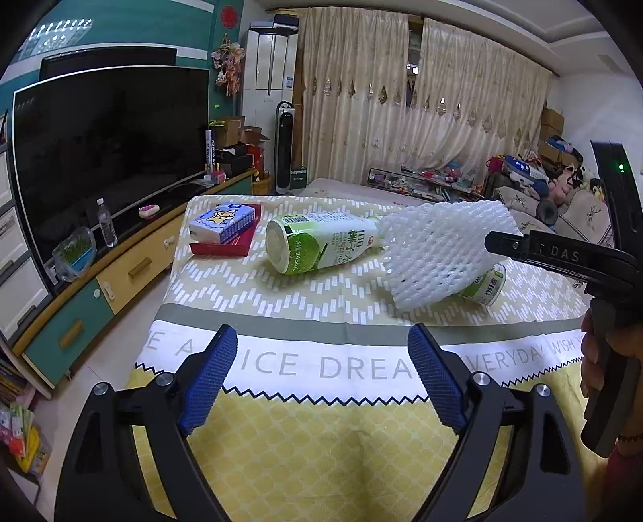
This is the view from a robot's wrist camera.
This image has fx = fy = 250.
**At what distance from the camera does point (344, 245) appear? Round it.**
Roughly 25 cm

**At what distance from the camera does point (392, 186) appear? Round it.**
Roughly 238 cm

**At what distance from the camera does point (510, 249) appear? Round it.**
Roughly 15 cm

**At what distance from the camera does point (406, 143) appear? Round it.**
Roughly 248 cm

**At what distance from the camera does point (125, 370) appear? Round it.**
Roughly 75 cm

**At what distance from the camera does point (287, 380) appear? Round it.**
Roughly 16 cm

